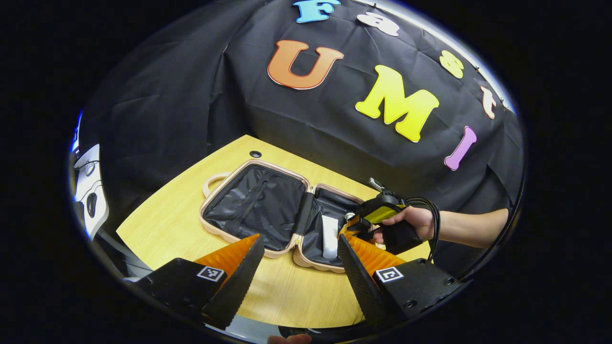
Between the surface at [350, 257] and the surface at [310, 163], the one that lies farther from the camera is the surface at [310, 163].
The z-distance from the camera to the surface at [289, 82] is 50.4 cm.
Between the surface at [321, 263] and the surface at [265, 214], the one that lies farther from the camera is the surface at [265, 214].
The surface at [296, 149] is at a depth of 67.7 cm.
The real-world distance between the surface at [296, 149] and the surface at [265, 214] is approximately 42.4 cm.
